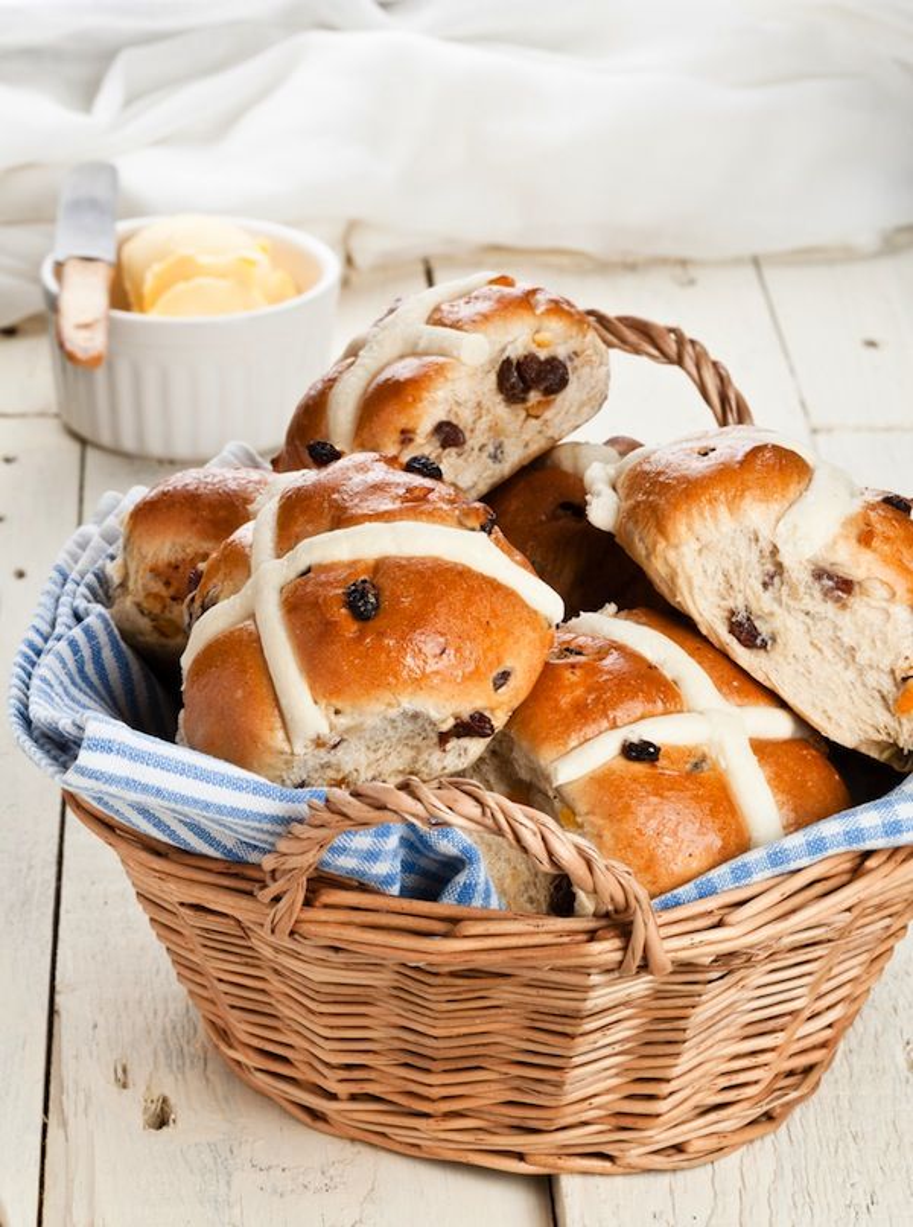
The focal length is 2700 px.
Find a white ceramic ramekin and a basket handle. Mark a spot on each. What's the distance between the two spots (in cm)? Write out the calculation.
White ceramic ramekin: at (203, 364), depth ≈ 89.6 cm
Basket handle: at (466, 818), depth ≈ 56.2 cm
Difference across the image ≈ 15.2 cm
Depth difference = 89.6 - 56.2 = 33.4 cm
Distance = √(difference across the image² + depth difference²) = √(15.2² + 33.4²) = 36.7 cm
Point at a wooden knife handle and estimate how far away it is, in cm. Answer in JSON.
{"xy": [84, 309], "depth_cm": 87.4}
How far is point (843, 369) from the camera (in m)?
0.993
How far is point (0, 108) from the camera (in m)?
0.999
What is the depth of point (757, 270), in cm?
107.6
